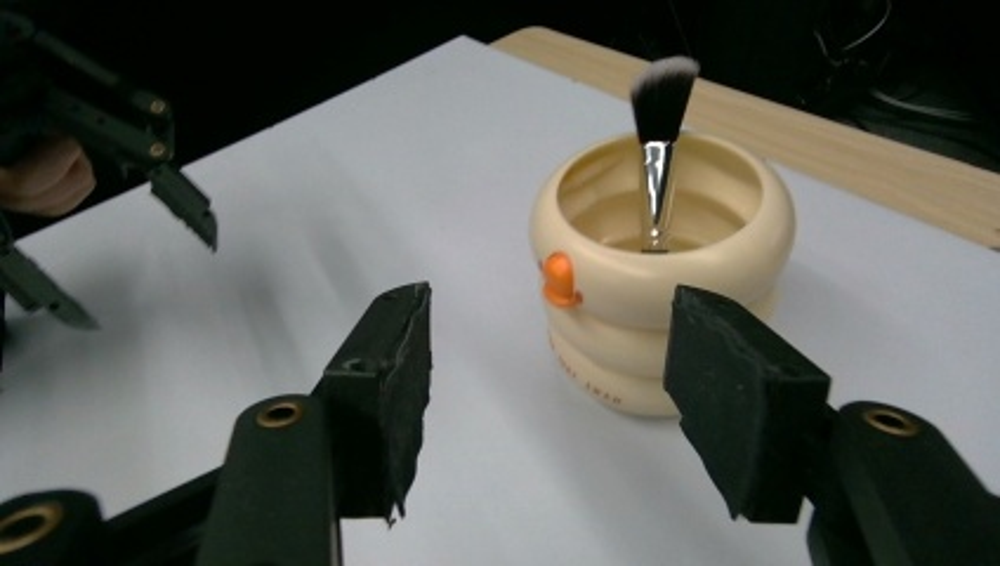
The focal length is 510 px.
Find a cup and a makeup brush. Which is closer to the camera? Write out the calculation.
Cup: pixel (609, 284), depth ≈ 18.2 cm
Makeup brush: pixel (661, 88), depth ≈ 21.2 cm
Depths: 18.2 < 21.2
Answer: cup
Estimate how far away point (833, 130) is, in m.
0.397
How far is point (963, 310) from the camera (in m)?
0.249
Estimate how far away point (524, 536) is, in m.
0.216
